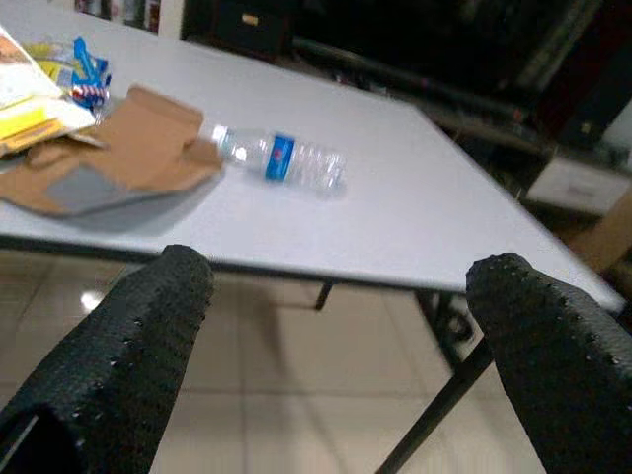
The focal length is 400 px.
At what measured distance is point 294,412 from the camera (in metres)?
1.004

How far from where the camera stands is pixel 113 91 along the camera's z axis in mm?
530

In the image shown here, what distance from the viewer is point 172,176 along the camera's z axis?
40.5cm

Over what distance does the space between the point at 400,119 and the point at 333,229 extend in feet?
1.786

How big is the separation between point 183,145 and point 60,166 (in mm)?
126

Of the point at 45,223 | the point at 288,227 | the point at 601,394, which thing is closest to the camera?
the point at 601,394

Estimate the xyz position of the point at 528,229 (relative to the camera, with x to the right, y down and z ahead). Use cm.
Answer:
(32.3, -0.8, 59.6)

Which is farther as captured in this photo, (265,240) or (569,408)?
(265,240)

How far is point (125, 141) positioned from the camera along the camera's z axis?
42.8 cm

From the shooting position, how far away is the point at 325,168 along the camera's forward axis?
1.524ft

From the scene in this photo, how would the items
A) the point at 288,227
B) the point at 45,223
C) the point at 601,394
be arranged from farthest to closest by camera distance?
the point at 288,227 > the point at 45,223 > the point at 601,394

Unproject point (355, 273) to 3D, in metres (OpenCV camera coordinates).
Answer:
(0.038, 0.036, 0.378)

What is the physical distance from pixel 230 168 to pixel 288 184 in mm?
70

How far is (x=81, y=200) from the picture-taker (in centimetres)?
29.0

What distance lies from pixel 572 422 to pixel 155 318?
7.3 centimetres

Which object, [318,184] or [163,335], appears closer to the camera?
[163,335]

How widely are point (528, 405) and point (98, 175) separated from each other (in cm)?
28.8

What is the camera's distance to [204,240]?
34.9 cm

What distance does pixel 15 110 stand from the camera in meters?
0.349

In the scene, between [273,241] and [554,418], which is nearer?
[554,418]

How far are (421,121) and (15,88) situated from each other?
30.38 inches

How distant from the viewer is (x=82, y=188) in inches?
11.09

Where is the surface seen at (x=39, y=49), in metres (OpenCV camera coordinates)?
(-0.309, -0.209, 0.448)
